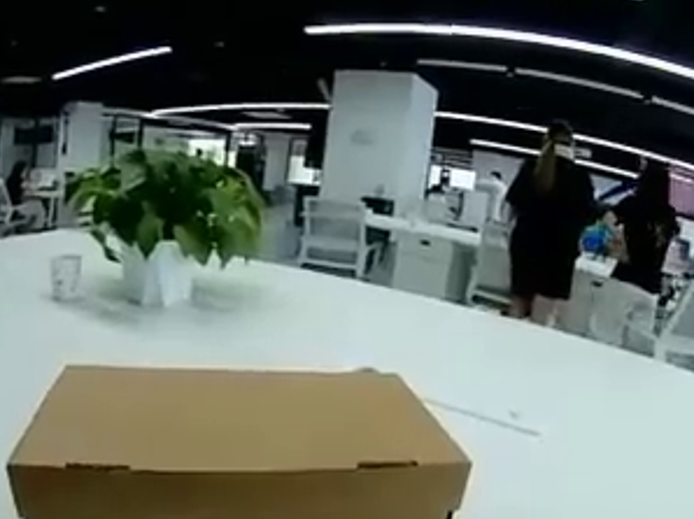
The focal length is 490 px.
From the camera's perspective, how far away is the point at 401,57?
5458mm

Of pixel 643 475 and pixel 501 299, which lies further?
pixel 501 299

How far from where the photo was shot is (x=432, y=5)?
11.955ft

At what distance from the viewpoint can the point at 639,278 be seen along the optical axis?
2539 millimetres

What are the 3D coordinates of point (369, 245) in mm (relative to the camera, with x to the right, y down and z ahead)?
(167, -106, 3719)

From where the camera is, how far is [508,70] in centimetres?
506.0

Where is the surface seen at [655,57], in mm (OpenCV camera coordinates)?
(2641, -1909, 3438)

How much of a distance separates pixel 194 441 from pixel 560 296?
2851 mm

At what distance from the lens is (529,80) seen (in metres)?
5.30

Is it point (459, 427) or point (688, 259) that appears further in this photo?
point (688, 259)

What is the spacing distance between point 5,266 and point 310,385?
3.909 feet

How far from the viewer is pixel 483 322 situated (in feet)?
3.54

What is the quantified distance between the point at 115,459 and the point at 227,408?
10.0 cm

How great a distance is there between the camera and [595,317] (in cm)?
260.0

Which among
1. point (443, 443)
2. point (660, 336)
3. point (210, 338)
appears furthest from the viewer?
point (660, 336)

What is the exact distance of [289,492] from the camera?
0.27 meters

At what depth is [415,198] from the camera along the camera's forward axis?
5970mm

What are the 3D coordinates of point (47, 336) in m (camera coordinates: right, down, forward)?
(-0.465, 0.101, 0.661)

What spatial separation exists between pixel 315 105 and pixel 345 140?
2.062 ft

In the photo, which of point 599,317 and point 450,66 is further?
point 450,66

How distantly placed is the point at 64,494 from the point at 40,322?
0.61m

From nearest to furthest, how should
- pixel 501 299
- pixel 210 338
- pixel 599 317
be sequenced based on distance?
1. pixel 210 338
2. pixel 599 317
3. pixel 501 299

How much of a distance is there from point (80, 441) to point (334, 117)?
232.13 inches
